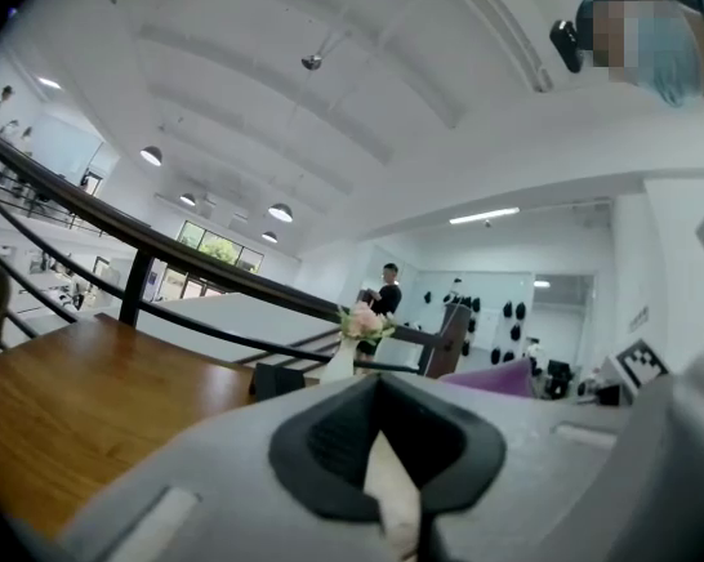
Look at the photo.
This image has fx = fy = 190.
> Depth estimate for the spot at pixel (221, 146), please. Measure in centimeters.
369.2
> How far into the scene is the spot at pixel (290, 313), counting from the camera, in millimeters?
2381
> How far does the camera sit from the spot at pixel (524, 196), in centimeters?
115.6
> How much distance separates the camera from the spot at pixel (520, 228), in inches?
114.4
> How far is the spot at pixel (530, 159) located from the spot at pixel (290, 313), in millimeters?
2946
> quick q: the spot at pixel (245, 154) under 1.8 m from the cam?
Nope.
